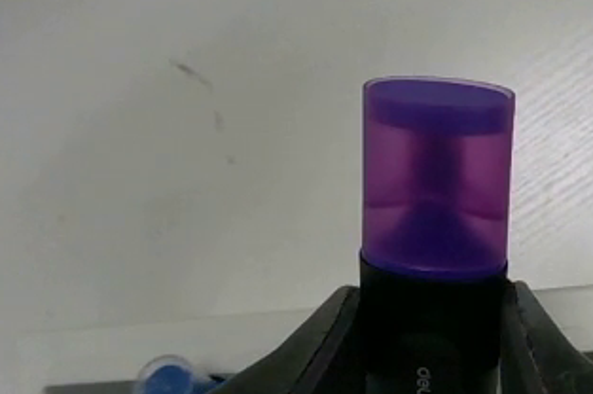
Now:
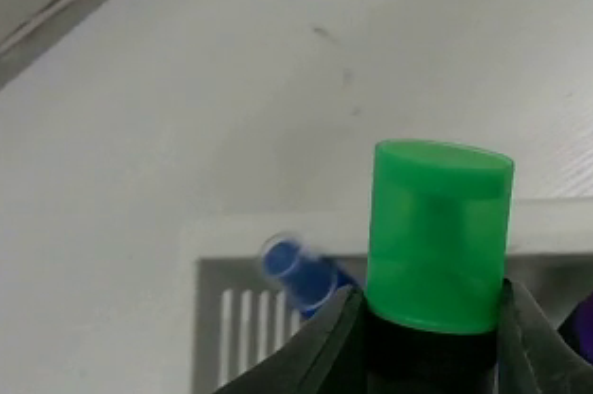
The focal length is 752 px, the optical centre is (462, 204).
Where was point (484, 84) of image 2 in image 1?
hidden
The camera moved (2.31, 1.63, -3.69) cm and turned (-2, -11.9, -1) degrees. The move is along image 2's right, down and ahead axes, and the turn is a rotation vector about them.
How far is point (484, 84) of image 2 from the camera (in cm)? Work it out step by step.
Match in image 1: hidden, so can't triangulate
Depth by eye ≈ 38.8 cm
